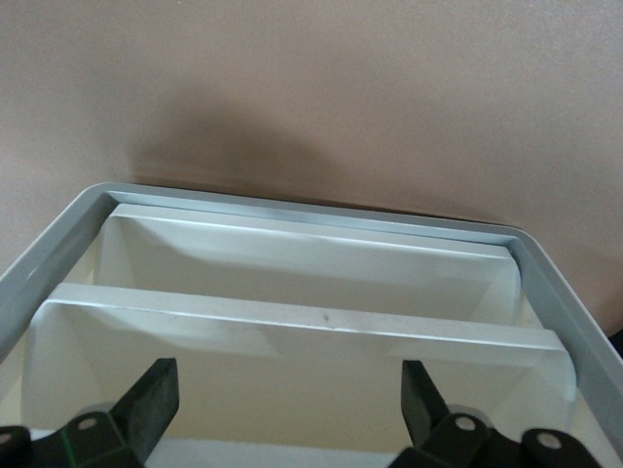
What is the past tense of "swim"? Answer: Swam
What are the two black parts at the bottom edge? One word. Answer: Gripper
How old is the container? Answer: I can't tell the container's age from a photo.
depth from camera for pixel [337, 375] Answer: Somewhere near 7.8 inches.
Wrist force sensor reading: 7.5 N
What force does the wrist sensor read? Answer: 7.5 N
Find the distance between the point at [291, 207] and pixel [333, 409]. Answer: The distance is about 4.8 inches.
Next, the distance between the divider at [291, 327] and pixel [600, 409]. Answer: About 5.6 inches apart.
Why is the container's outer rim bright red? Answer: The outer rim is actually grey, not red.
